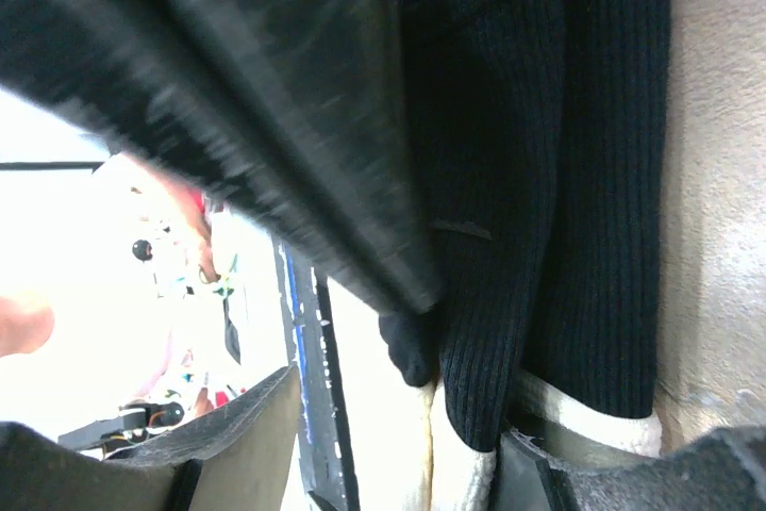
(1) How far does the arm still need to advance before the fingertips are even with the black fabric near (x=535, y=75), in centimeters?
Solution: Roughly 0.8 centimeters ahead of the tips.
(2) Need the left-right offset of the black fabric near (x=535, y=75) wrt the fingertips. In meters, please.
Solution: For the black fabric near (x=535, y=75): 0.034 meters right.
